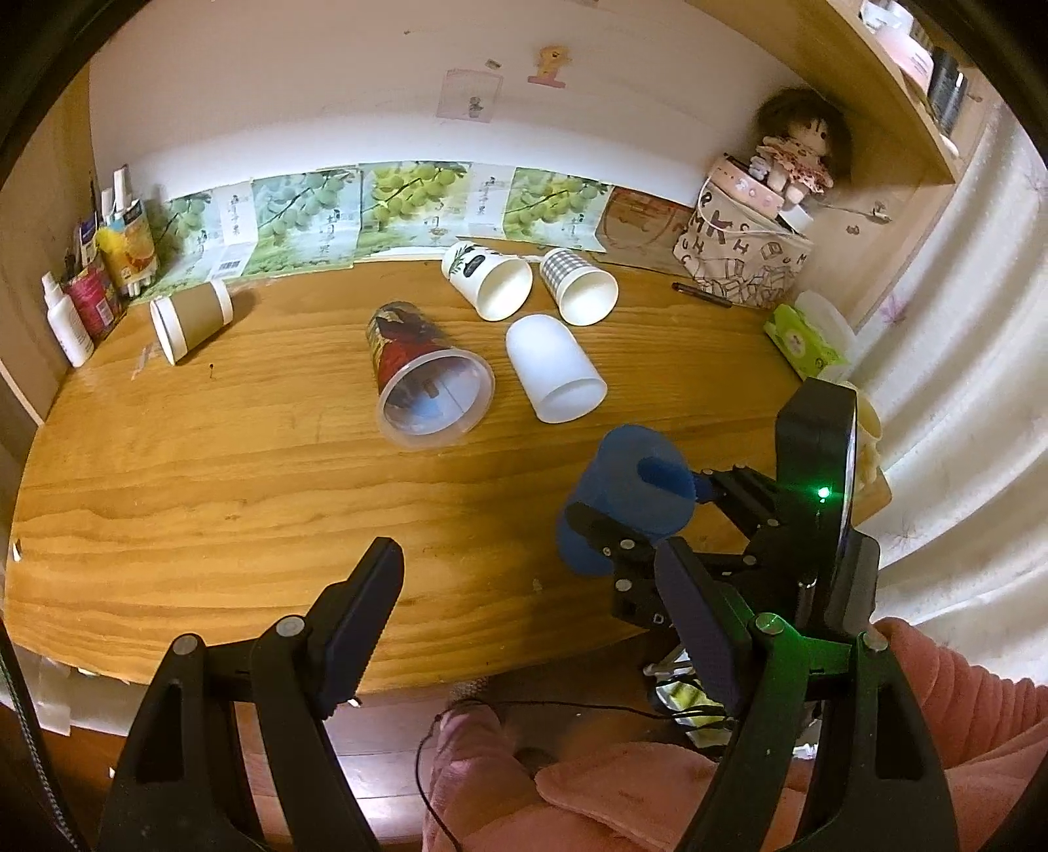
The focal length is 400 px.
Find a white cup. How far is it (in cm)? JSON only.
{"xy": [562, 383], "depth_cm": 31.2}
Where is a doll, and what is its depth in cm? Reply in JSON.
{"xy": [805, 146], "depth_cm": 38.2}
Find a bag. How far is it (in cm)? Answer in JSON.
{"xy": [737, 252], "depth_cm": 50.7}
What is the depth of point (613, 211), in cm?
56.0
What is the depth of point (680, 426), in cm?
39.1
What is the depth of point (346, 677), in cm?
6.7
